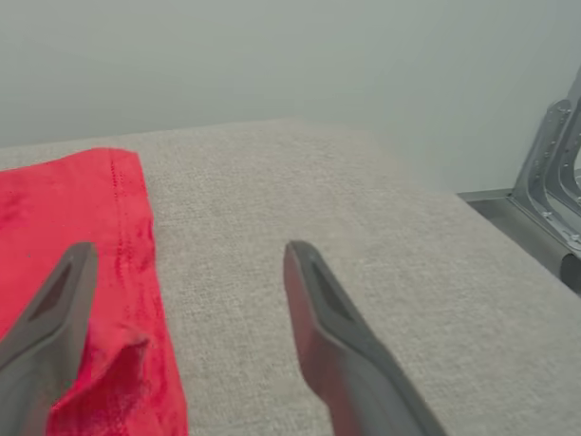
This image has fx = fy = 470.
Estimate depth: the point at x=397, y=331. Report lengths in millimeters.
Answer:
About 205 millimeters
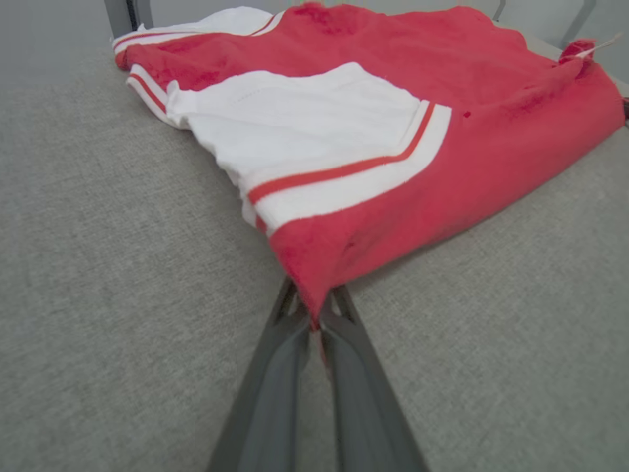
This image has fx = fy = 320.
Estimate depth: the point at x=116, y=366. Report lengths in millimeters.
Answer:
About 90 millimeters
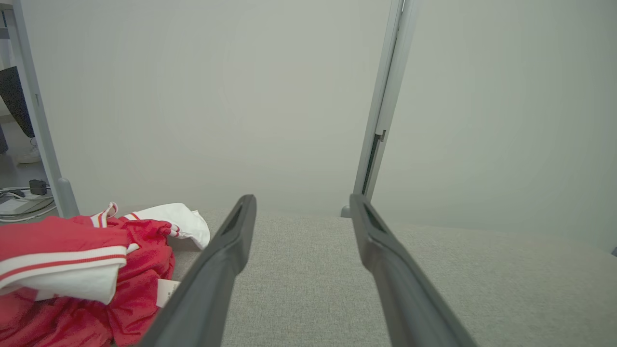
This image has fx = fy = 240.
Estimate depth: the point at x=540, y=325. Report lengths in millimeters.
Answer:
About 254 millimeters
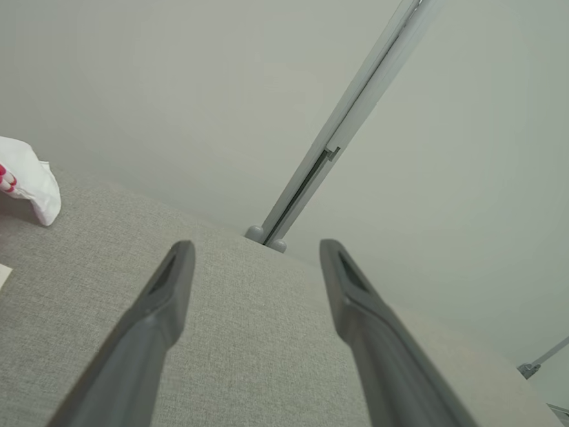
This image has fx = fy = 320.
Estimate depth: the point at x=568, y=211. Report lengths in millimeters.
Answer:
About 783 millimeters
